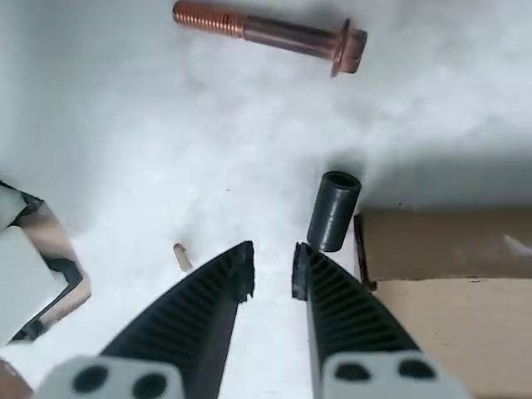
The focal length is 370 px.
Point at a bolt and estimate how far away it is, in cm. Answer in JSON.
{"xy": [271, 32], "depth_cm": 13.4}
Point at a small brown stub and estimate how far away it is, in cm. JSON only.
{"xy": [181, 258], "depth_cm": 19.6}
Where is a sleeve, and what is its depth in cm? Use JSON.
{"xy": [332, 210], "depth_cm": 15.9}
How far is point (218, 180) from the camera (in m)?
0.18
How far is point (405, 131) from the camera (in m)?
0.15
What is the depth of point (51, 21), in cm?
15.1
